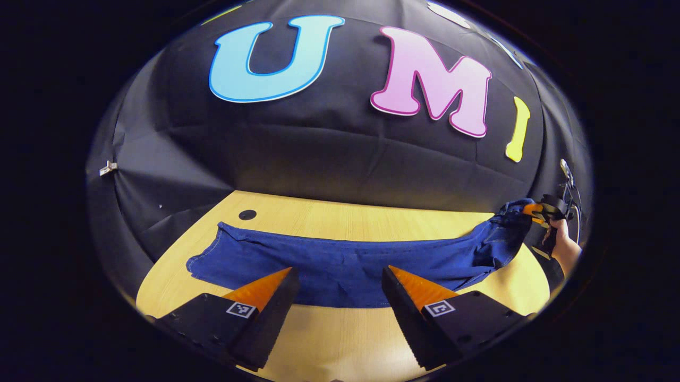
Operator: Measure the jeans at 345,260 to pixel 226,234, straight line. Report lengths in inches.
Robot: Around 10.8in, point to point.
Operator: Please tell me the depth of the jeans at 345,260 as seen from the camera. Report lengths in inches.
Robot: About 12.0in from the camera.
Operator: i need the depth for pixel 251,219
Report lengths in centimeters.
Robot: Depth: 39.3cm.
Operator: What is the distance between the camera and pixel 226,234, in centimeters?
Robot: Roughly 31.8cm from the viewpoint.
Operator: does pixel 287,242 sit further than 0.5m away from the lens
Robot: No.
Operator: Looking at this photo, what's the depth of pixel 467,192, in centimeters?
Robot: Estimated at 43.5cm.
